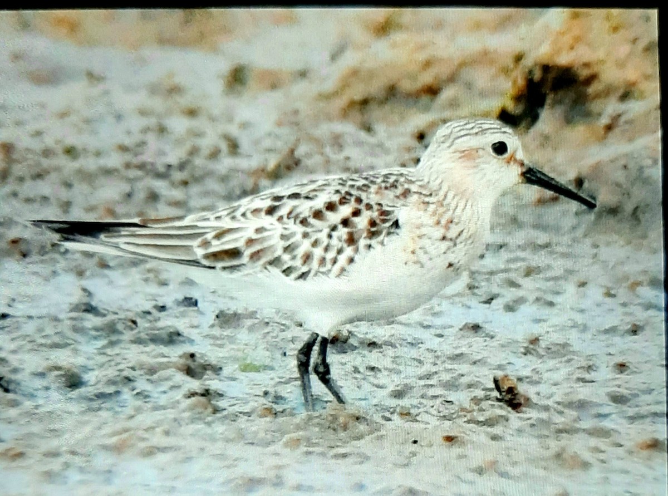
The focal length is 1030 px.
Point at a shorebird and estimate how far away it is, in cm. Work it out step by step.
Pixel: (340, 235)
Opposite edges: (35, 223), (588, 199)
Apparent size = √((588 − 35)² + (223 − 199)²) = 554 px
Real size ≈ 18.5 cm
Distance from the camera = focal length × real size / apparent size = 1030 × 18.5 / 554 = 34.4 cm
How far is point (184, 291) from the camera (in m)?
0.348
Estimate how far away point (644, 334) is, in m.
0.352
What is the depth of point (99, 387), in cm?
34.3
